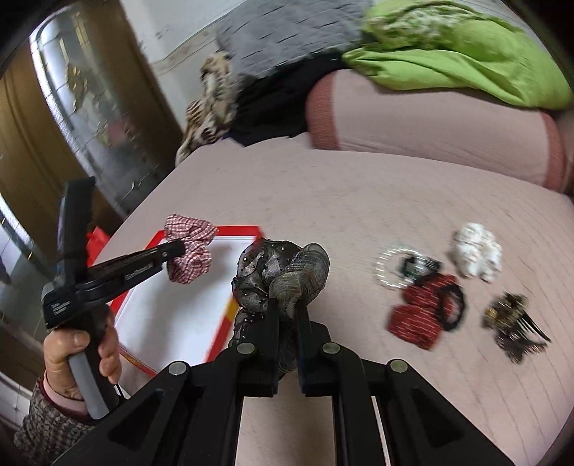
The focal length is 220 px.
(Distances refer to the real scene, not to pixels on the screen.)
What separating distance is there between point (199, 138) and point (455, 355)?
95.4 centimetres

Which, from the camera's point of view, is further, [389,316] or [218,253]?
[218,253]

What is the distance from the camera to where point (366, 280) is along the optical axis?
261 millimetres

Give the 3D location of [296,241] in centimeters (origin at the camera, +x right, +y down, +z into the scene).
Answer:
(2.1, -1.0, 33.6)

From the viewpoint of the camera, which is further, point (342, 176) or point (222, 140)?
point (222, 140)

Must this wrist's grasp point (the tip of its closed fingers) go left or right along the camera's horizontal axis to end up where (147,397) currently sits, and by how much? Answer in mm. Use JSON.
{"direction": "left", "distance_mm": 44}

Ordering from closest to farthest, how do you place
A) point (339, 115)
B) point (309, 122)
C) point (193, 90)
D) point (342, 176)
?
point (342, 176)
point (339, 115)
point (309, 122)
point (193, 90)

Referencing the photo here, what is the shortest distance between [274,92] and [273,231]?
49.9 centimetres

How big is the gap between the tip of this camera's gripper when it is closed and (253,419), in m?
0.155

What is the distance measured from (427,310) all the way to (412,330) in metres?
0.026

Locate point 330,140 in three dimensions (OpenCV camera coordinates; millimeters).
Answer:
(126, -284, 523)

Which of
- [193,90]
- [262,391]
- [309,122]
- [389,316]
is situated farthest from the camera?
[193,90]

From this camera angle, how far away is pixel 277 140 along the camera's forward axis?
62.5 centimetres

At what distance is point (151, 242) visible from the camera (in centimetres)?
42.6

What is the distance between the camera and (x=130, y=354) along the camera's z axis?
262 mm

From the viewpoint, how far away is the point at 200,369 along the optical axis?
66mm

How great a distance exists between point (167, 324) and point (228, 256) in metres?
0.143

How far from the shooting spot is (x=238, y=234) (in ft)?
1.147

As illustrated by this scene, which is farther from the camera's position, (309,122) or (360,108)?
(309,122)

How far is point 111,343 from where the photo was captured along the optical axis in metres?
0.168

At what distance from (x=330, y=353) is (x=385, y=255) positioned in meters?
0.236

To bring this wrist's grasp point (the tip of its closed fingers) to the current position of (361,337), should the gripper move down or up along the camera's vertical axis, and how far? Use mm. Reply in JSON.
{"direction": "down", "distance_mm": 61}

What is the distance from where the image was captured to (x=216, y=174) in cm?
59.5

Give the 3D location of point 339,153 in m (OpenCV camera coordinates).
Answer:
(0.138, -0.234, 0.497)

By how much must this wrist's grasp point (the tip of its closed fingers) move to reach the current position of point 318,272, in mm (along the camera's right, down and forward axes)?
(21, -21, 9)

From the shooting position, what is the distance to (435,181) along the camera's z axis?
340 millimetres

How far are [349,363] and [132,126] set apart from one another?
126.6 cm
